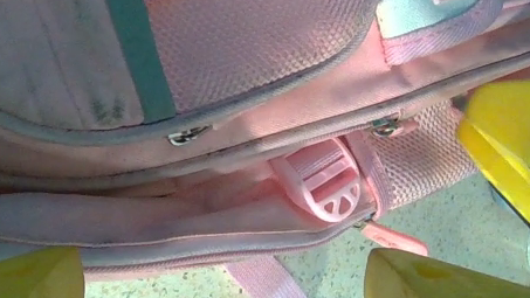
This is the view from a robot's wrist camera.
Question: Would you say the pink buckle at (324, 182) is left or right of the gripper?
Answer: right

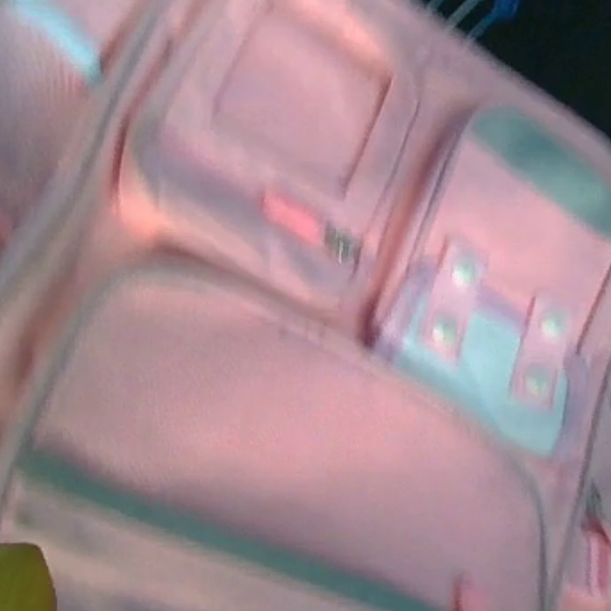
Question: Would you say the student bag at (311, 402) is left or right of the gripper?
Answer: left

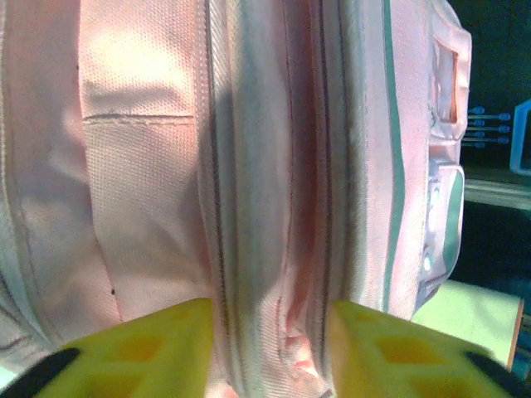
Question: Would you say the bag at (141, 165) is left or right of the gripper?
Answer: left

